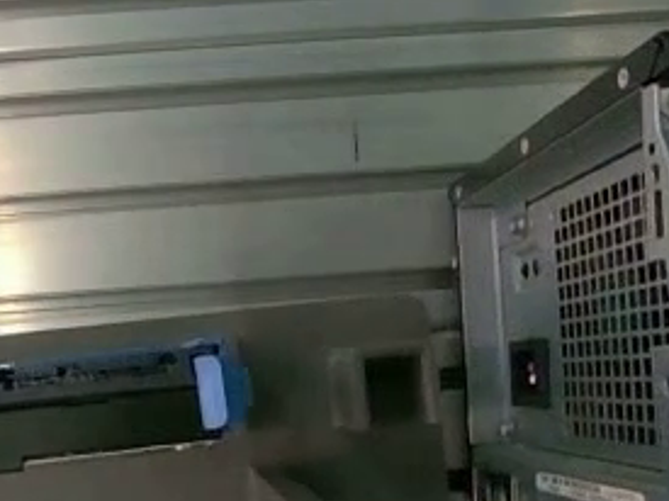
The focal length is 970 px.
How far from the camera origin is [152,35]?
38.8 cm

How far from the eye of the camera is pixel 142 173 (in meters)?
0.38

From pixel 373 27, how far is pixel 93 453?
0.794 ft

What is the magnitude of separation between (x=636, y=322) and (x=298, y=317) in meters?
0.14

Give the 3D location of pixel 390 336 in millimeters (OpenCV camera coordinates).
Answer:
(21, 34, 379)

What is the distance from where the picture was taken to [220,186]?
1.262ft

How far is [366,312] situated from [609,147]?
0.13m

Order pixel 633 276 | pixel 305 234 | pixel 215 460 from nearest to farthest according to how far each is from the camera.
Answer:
pixel 633 276, pixel 215 460, pixel 305 234

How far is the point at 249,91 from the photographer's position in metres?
0.39

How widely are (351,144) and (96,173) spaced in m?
0.10

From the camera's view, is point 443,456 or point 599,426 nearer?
point 599,426

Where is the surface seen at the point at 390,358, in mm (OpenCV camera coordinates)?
(19, 38, 344)

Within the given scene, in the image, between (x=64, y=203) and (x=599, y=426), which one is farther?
(x=64, y=203)

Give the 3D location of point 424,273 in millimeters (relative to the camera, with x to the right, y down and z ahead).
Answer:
(35, 10, 393)

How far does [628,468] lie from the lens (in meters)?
0.26

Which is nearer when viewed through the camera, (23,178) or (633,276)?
(633,276)

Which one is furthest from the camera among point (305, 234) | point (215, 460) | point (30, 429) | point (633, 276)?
point (305, 234)

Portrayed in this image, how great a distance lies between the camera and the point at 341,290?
1.265 ft

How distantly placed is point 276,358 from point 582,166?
0.442 feet

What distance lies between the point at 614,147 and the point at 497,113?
12.8cm

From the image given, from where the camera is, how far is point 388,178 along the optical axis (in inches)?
15.55

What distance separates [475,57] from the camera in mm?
407

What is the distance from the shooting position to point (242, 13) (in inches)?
15.53
